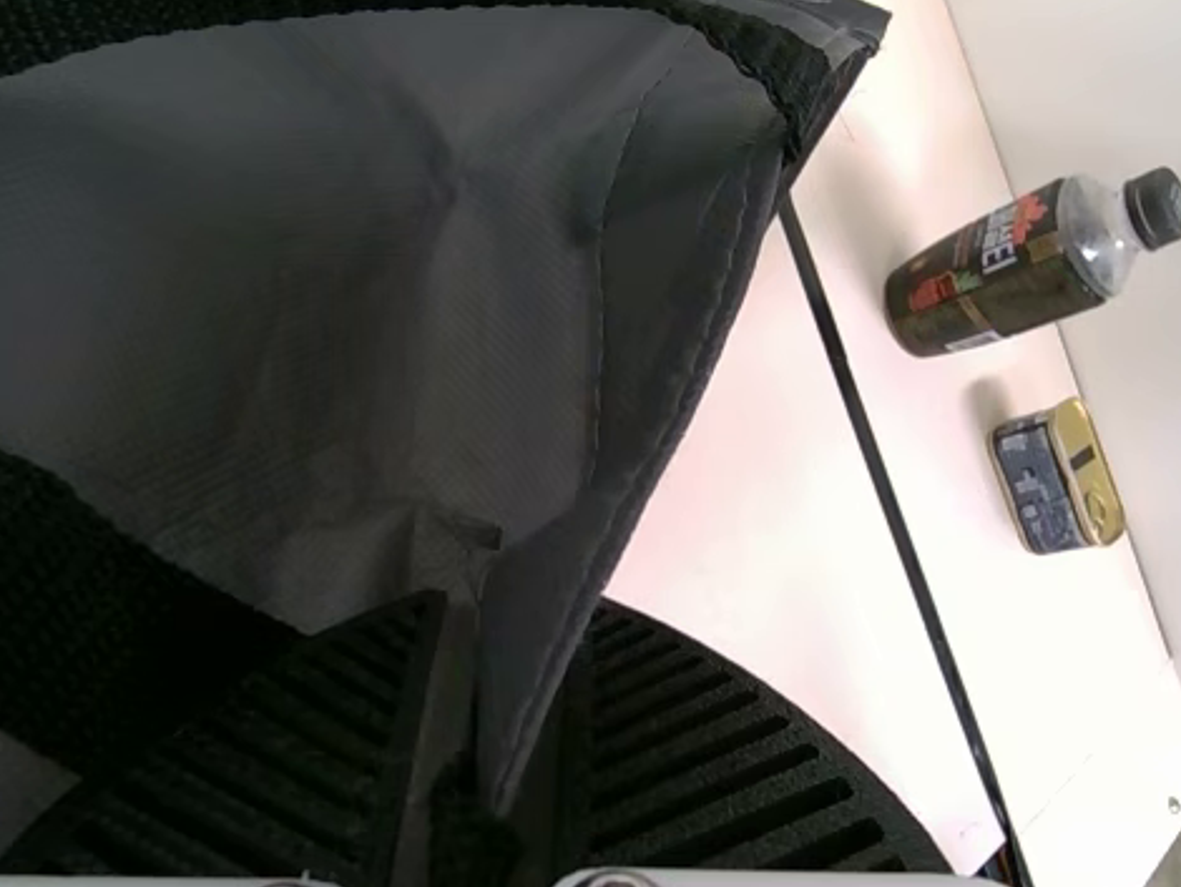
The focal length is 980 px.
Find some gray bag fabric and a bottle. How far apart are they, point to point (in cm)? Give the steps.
Gray bag fabric: pixel (355, 300), depth ≈ 19.6 cm
Bottle: pixel (1054, 255), depth ≈ 53.5 cm
Offset across the image ≈ 32.5 cm
Depth offset = 53.5 − 19.6 = 33.9 cm
Straight-line distance = √(offset across the image² + depth offset²) = √(32.5² + 33.9²) = 47.0 cm
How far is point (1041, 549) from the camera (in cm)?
66.5
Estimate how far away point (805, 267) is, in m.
0.569
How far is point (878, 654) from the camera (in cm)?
53.8
